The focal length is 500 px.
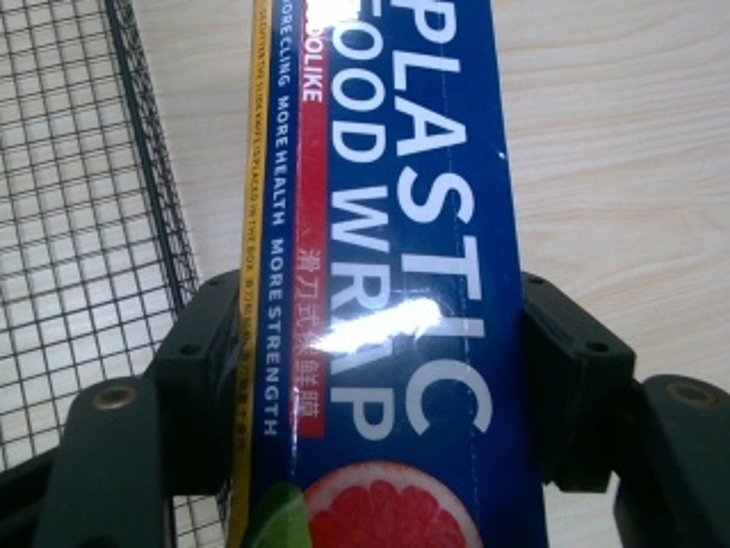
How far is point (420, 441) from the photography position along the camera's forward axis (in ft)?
0.260

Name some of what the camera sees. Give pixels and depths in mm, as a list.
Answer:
- box [388, 229]: 89 mm

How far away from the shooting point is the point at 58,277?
23.3 cm

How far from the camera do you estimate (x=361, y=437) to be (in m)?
0.077

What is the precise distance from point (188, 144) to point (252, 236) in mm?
192

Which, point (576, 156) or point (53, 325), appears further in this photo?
point (576, 156)

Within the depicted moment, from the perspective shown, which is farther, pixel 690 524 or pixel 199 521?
pixel 199 521

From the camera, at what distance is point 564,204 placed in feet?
0.932

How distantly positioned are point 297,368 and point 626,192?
271 millimetres

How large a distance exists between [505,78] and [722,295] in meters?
0.170

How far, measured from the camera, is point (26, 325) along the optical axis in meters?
0.227

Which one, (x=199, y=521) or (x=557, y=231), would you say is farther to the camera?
(x=557, y=231)

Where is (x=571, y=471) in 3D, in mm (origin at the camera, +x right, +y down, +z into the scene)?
(32, 31, 80)

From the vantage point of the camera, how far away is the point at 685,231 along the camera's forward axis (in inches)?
11.51

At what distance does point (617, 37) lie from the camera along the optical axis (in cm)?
30.7

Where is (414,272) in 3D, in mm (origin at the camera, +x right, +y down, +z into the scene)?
(8, 0, 88)

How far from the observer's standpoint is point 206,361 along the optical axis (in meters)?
0.069

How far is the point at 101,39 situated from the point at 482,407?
0.280 metres
